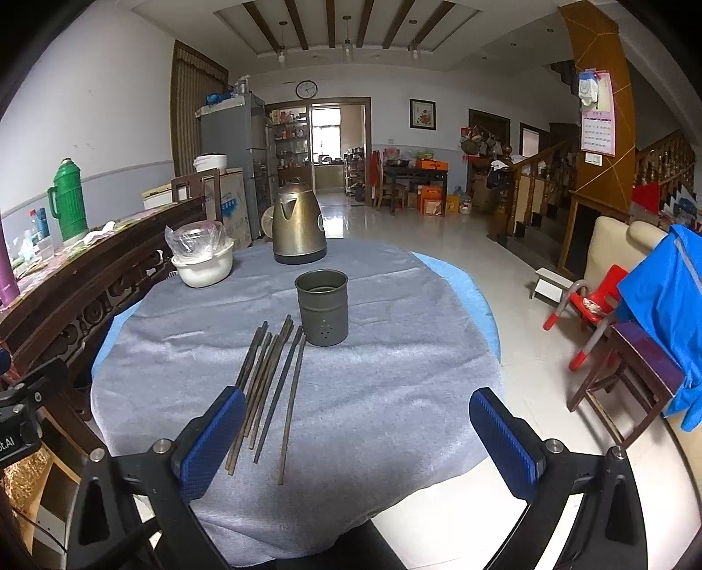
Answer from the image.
width of the kettle at (x=298, y=226) in scene (cm): 13.6
measured depth of the grey cloth (cm): 29.8
